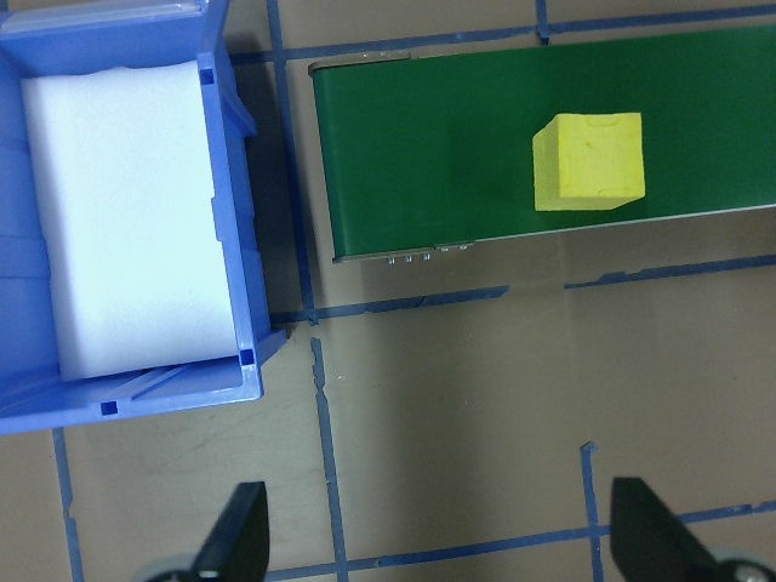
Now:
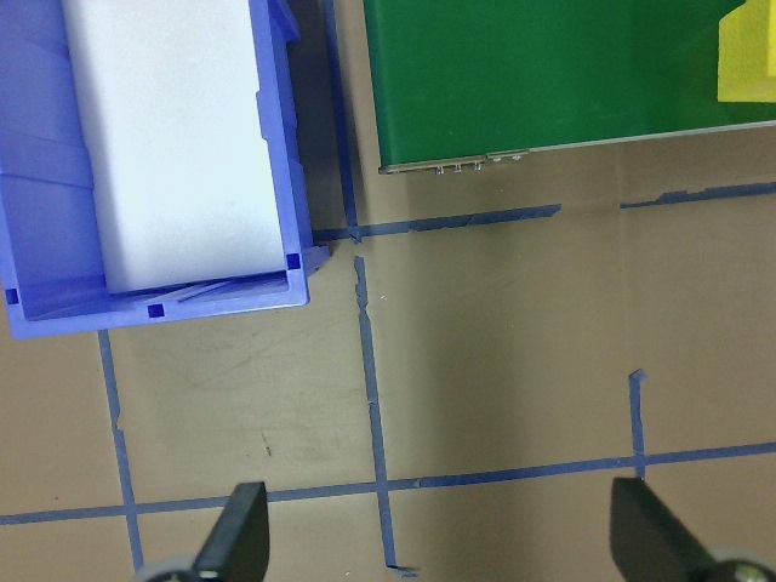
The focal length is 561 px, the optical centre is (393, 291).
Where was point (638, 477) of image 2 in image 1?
[594, 547]
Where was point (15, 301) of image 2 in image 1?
out of view
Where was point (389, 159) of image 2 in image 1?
[343, 251]
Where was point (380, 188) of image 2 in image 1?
[335, 273]
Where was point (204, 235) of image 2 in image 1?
[161, 322]
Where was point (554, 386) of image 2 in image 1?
[508, 460]
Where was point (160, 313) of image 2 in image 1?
[113, 410]
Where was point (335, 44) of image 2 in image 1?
[290, 138]
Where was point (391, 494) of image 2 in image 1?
[350, 574]
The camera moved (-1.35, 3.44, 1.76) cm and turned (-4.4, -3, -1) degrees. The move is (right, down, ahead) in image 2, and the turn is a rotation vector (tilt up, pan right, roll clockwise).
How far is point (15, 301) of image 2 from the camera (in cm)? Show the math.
Match in image 1: out of view, so can't triangulate
Depth ≈ 39.9 cm
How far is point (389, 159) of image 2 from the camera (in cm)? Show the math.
Match in image 1: (343, 251)
Lens distortion: small
Corrected for the turn = (343, 251) rotated by (4.4, 3, 1) degrees = (373, 207)
Disparity in y = 207 - 159 = 48 px
Pixels from centre = 207 - 291 = -84 px
Depth = (focal length × move down - pixels from centre × move ahead) / disparity = (561 × 3.44 - (-84) × 1.76) / 48 = (1929.84 - (-147.84)) / 48 = 2077.68 / 48 = 43.3 cm
